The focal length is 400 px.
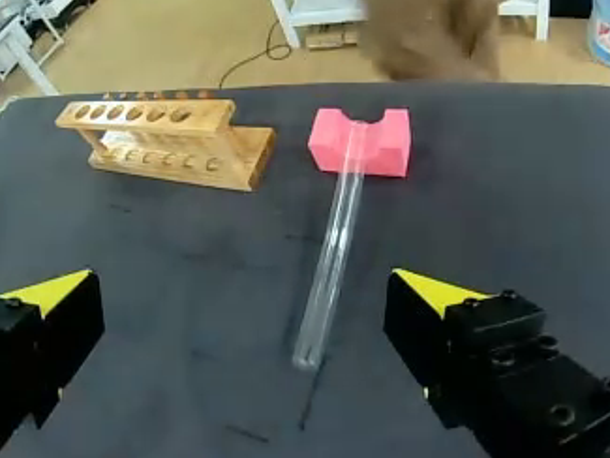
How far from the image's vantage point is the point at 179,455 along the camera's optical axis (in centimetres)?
26.0

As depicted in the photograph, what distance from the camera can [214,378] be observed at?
0.942 feet

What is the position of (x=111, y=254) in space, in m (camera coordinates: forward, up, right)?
(0.374, -0.033, -0.195)

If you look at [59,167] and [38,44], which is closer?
[59,167]

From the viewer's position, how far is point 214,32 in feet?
6.59

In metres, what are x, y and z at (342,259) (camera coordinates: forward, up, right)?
(0.301, -0.024, 0.028)

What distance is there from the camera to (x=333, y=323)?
28.7cm

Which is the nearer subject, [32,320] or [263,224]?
[32,320]

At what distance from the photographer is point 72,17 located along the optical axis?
3.04 metres

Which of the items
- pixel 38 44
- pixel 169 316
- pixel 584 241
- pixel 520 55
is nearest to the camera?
pixel 584 241

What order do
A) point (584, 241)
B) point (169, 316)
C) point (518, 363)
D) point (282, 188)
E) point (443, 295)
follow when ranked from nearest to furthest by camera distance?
point (518, 363)
point (443, 295)
point (584, 241)
point (169, 316)
point (282, 188)

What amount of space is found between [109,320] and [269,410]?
174 millimetres

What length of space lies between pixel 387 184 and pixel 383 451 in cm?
21.2

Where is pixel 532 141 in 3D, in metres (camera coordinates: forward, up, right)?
(0.307, 0.065, 0.204)

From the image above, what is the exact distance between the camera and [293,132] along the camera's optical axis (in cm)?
39.0

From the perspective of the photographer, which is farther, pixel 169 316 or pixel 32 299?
pixel 169 316

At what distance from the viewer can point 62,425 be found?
0.29 m

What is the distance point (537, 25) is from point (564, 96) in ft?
4.38

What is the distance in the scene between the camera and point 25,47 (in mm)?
2843

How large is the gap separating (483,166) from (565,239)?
3.82 inches

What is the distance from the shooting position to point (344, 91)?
0.40 meters

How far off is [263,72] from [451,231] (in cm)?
160.4

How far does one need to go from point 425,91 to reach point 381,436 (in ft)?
1.02
